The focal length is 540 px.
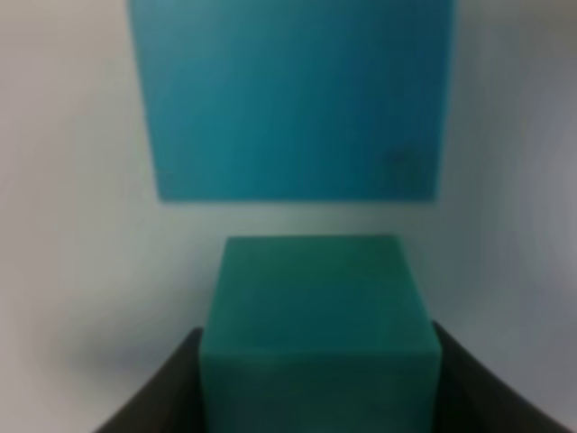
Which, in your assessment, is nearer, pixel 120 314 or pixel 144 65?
pixel 144 65

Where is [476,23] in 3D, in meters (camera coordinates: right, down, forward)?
(0.035, -0.036, 0.101)

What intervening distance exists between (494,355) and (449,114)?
0.06 metres

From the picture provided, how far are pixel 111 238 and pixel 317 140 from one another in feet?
0.16

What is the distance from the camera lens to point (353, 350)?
9.8 cm

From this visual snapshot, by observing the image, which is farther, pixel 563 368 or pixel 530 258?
pixel 530 258

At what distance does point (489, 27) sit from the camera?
0.10 meters

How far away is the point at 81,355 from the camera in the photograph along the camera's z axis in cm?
10.3

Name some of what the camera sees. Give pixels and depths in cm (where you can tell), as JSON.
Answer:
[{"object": "teal-green block", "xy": [320, 326]}, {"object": "blue block", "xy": [293, 95], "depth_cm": 10.6}]

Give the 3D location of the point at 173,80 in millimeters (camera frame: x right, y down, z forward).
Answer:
(-21, -26, 104)

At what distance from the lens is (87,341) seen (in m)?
0.13

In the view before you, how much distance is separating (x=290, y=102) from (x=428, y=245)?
44 millimetres

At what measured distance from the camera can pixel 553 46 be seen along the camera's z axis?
103mm

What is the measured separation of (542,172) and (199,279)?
0.249 ft

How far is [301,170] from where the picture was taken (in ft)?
0.37

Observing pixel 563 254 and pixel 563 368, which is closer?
pixel 563 368

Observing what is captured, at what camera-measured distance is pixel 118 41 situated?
3.92 inches

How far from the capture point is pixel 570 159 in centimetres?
11.2
